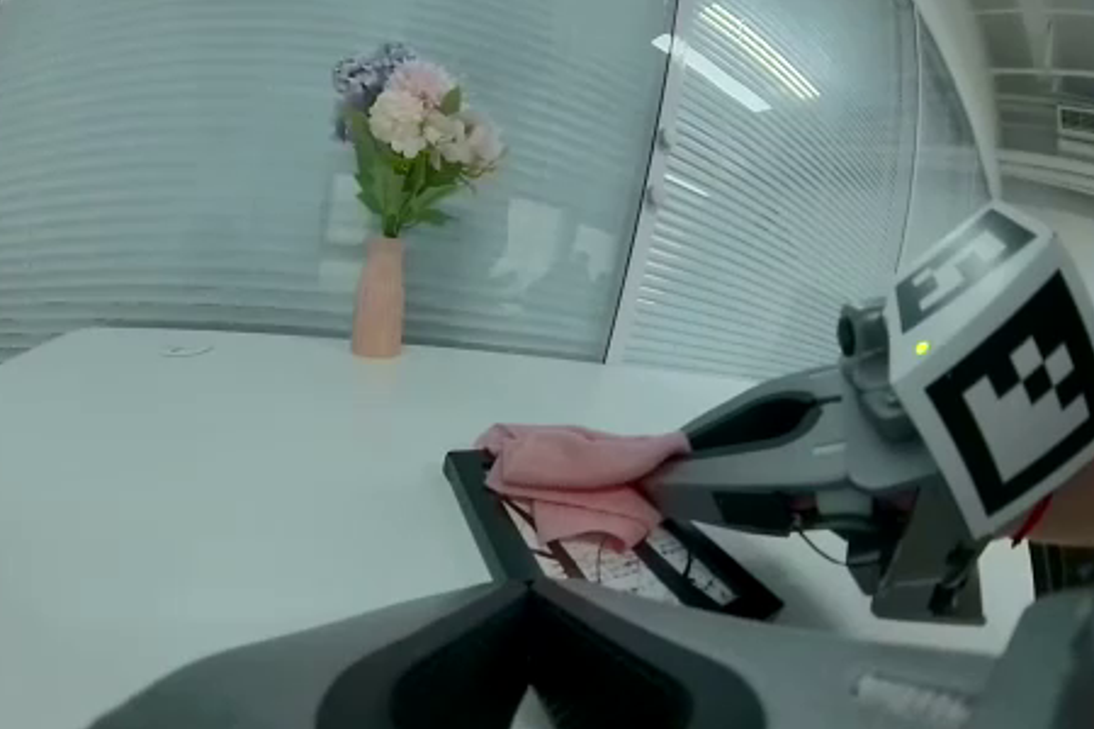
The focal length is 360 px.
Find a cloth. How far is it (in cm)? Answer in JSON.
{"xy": [574, 477], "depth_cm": 17.1}
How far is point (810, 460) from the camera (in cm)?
11.0
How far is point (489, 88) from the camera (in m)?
0.388
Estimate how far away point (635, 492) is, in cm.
17.6
